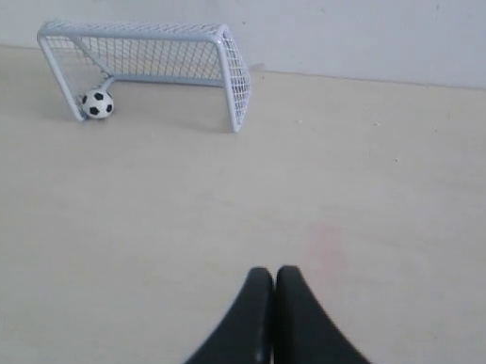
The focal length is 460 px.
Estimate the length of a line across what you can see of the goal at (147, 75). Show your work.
True span ≈ 21.7 cm
Opposite edges: (54, 73), (250, 78)
Span in pixels = sqrt((250 - 54)^2 + (78 - 73)^2) = 196 px
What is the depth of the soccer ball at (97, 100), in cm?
55.5
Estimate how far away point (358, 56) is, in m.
0.57
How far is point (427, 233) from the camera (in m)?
0.43
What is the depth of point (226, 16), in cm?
57.4
